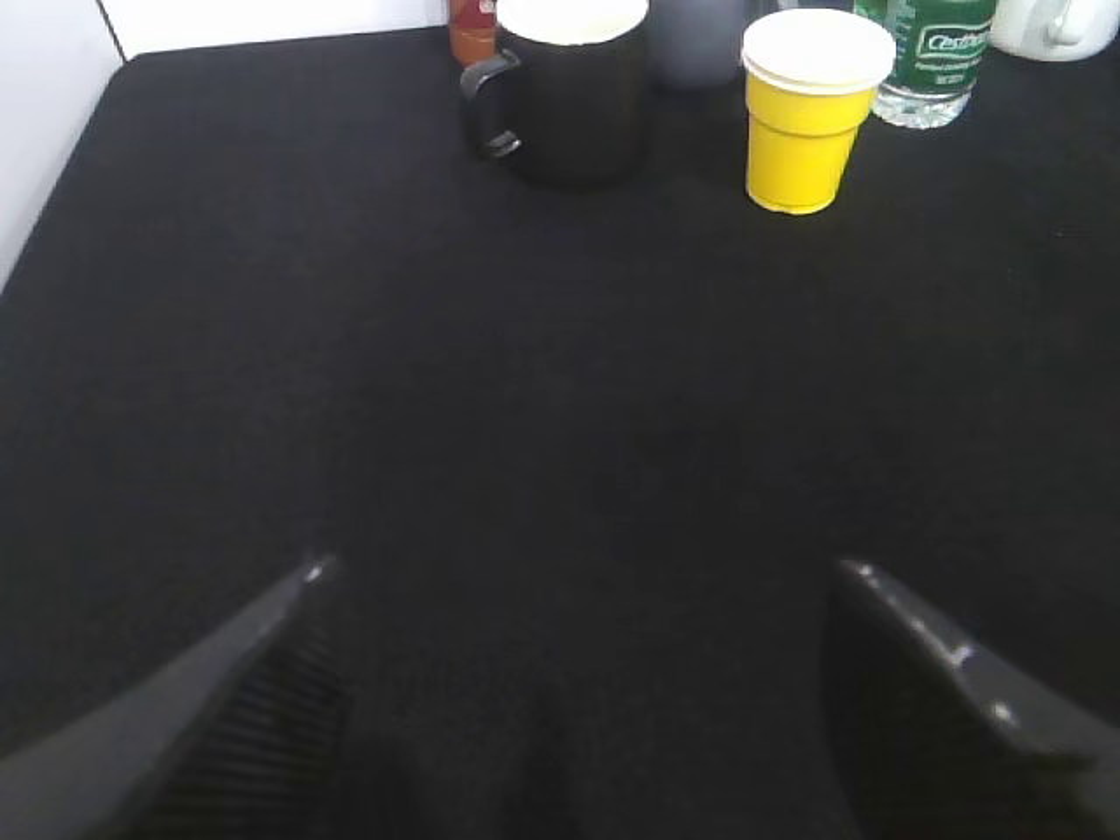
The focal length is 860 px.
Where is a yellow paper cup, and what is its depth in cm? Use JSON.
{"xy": [818, 62], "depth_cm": 42.5}
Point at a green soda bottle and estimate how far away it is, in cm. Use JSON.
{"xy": [938, 34], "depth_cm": 47.4}
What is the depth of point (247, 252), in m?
0.46
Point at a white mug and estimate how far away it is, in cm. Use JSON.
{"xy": [1043, 30], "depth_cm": 54.7}
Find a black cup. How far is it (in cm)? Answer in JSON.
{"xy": [557, 105], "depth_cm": 44.9}
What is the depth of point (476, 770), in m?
0.28
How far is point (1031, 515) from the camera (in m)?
0.33
